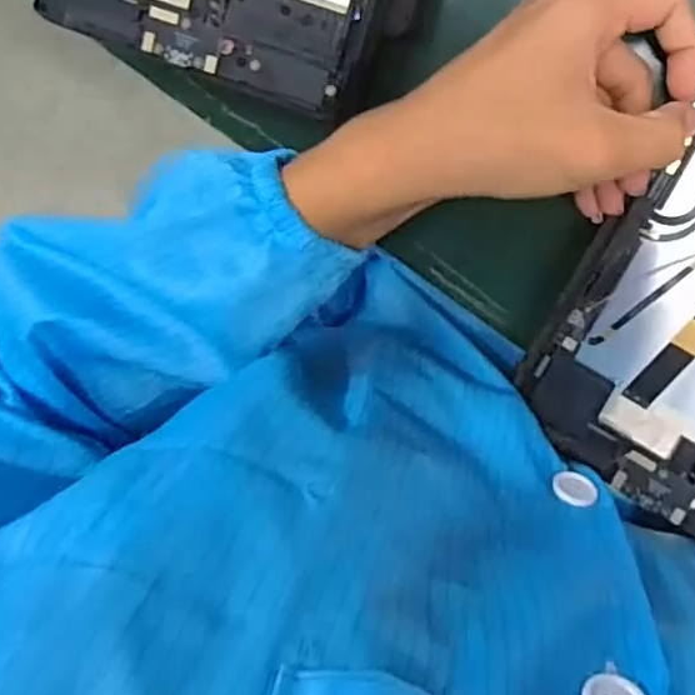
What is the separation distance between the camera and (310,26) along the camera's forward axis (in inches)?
11.84

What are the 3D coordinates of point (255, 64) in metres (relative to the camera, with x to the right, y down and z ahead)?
(-0.040, -0.127, 0.316)

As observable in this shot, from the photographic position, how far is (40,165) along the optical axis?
1.457 m

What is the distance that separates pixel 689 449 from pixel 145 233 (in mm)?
257

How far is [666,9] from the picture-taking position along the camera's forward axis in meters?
0.252

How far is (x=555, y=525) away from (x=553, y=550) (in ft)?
0.069

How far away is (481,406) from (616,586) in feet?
0.316

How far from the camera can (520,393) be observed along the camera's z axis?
1.117 feet

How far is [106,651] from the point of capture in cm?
18.8

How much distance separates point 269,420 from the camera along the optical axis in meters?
0.255

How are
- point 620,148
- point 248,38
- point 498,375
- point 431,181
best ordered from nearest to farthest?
1. point 620,148
2. point 431,181
3. point 248,38
4. point 498,375

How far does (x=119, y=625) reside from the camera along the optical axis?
0.191m

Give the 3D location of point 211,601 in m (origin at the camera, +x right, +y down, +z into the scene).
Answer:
(-0.028, 0.056, 0.202)

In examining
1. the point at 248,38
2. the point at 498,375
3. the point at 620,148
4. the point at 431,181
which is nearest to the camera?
the point at 620,148

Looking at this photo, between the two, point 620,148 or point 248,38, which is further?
point 248,38

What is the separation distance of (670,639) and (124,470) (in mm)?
178

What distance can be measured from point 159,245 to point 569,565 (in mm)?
197

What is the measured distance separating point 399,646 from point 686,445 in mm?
187

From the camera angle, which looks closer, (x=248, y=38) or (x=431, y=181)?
(x=431, y=181)

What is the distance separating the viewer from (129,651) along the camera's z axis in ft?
0.619

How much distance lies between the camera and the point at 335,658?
20.1cm

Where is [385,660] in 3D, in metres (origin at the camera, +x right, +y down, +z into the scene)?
(0.013, 0.074, 0.204)
